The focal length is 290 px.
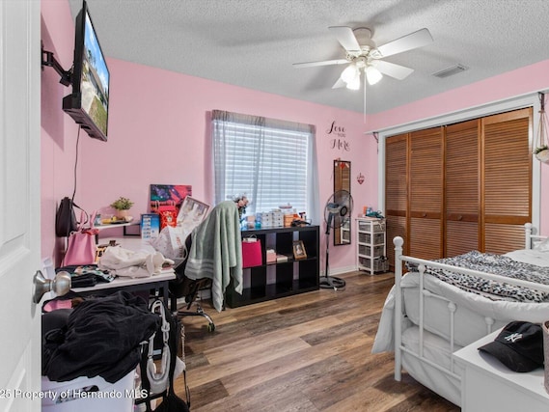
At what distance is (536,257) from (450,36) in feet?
6.33

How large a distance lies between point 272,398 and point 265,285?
1897mm

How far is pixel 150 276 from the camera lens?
1732 mm

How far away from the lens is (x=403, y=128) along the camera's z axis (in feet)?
13.5

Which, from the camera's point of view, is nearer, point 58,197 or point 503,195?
point 58,197

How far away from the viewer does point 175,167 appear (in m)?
3.19

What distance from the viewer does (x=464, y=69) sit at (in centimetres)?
299

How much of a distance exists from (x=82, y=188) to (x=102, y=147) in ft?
1.41

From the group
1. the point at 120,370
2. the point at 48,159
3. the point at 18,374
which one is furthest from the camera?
the point at 48,159

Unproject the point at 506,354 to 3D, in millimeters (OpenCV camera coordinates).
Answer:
(847, 543, 1038)

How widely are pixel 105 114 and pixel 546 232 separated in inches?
158

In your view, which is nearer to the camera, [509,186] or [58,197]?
[58,197]

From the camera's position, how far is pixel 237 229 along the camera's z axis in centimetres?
250

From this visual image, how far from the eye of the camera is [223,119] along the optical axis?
3.34 meters

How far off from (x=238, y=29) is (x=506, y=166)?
3.09 metres

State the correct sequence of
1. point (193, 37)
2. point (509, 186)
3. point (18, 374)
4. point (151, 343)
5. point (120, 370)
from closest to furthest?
point (18, 374) < point (120, 370) < point (151, 343) < point (193, 37) < point (509, 186)

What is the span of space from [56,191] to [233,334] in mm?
1672

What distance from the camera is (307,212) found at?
404cm

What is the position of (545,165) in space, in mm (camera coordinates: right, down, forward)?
(2673, -399, 2786)

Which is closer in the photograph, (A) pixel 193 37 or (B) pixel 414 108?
(A) pixel 193 37

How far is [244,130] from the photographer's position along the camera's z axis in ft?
11.6

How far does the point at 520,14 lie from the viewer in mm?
2073

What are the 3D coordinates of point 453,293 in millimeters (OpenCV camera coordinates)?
(923, 451, 1469)
